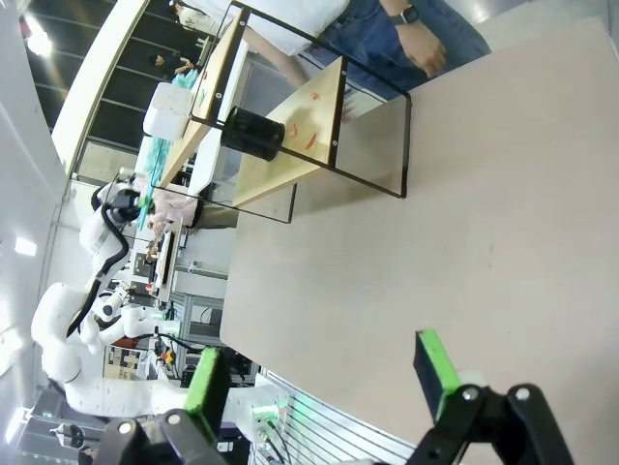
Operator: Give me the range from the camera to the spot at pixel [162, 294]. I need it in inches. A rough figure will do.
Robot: Close to 87in.
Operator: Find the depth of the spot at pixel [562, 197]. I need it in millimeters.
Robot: Around 329mm.
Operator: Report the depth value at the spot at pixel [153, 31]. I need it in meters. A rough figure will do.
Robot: It's 4.78m away.
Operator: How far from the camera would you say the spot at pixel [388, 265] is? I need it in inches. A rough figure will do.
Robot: Close to 22in.
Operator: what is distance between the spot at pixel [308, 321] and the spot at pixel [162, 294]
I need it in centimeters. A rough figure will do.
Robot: About 180cm, straight-line.
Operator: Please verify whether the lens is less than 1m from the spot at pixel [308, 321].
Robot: Yes
